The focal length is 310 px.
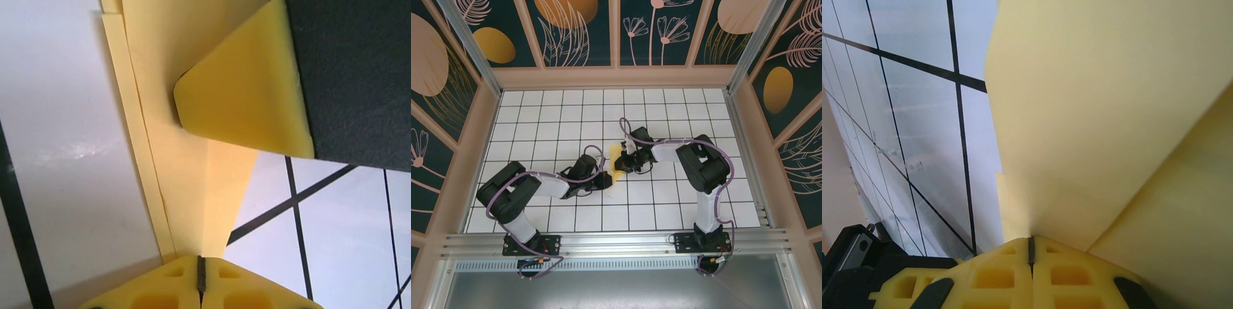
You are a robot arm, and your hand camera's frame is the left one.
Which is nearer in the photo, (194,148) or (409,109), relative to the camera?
(409,109)

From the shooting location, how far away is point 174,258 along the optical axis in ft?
0.30

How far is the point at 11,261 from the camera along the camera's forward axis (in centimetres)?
6.5

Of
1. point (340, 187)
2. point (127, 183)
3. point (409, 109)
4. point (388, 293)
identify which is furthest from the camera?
point (388, 293)

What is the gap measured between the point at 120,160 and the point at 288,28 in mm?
51

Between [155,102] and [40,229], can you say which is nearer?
[40,229]

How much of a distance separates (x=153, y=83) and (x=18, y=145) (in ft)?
0.13

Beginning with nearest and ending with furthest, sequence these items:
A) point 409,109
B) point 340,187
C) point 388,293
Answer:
point 409,109, point 340,187, point 388,293

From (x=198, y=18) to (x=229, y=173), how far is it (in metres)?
0.05

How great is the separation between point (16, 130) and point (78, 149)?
0.01m

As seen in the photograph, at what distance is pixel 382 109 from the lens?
0.06 metres

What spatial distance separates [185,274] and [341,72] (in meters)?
0.06

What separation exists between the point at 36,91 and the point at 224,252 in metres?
0.07

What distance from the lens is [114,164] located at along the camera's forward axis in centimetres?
8.1

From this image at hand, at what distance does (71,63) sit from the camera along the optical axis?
0.07 metres

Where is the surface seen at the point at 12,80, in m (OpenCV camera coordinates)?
(-0.042, -0.016, 0.066)

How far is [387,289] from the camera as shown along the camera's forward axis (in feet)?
0.65

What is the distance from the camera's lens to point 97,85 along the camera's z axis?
79 millimetres

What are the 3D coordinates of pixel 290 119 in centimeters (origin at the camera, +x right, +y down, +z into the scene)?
(1.8, -0.7, 6.7)

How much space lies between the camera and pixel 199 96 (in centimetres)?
8.2

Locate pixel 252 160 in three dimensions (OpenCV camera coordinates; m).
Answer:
(0.017, 0.002, 0.116)

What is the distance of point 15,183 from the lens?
66mm
